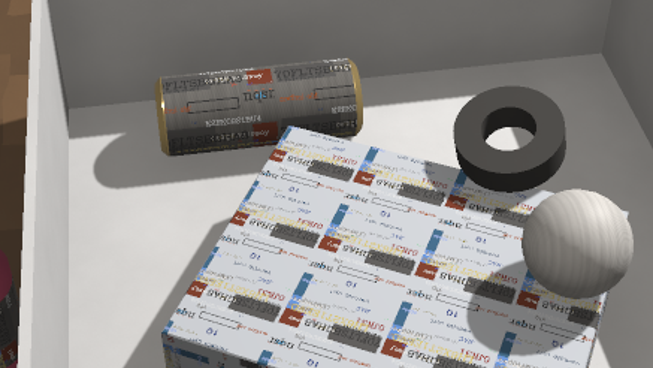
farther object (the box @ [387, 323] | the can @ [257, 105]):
The can.
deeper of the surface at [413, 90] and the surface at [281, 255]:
The surface at [413, 90].
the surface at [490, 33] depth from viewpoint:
856 mm.
